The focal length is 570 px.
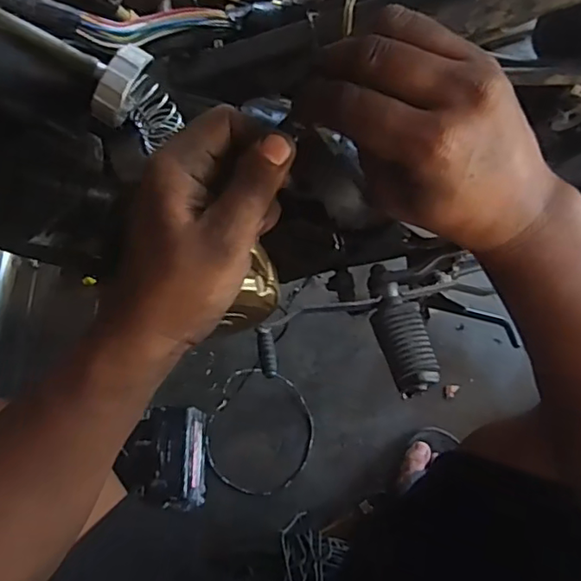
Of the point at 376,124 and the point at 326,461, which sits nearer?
the point at 376,124

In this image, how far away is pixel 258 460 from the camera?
0.771 meters

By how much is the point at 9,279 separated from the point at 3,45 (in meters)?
0.645

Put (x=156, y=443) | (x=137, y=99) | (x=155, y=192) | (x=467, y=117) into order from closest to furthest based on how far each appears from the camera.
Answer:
(x=467, y=117), (x=155, y=192), (x=137, y=99), (x=156, y=443)

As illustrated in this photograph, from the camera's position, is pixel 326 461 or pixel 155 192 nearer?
pixel 155 192

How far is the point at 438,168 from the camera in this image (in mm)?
236

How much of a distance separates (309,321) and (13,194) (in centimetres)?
46.8

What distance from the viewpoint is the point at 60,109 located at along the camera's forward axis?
35.7 centimetres

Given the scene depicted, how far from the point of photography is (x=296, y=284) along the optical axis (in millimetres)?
849

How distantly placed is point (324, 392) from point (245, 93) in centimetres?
53.6

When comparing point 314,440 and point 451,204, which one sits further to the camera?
point 314,440

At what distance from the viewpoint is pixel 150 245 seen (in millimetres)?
257

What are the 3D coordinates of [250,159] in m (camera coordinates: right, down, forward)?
(-0.019, -0.063, 0.273)

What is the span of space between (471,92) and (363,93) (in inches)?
1.72

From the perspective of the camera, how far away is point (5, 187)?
0.418 metres

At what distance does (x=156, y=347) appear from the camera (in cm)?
26.7

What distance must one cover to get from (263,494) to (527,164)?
61.0 cm

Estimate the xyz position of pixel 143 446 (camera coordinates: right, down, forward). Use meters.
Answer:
(-0.177, 0.188, 0.684)

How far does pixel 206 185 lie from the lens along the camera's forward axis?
0.270m

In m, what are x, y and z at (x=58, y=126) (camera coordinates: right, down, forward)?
(-0.153, -0.108, 0.375)

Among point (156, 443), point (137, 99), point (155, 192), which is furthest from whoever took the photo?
point (156, 443)

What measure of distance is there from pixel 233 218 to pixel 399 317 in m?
0.294

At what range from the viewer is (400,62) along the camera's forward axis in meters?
0.237
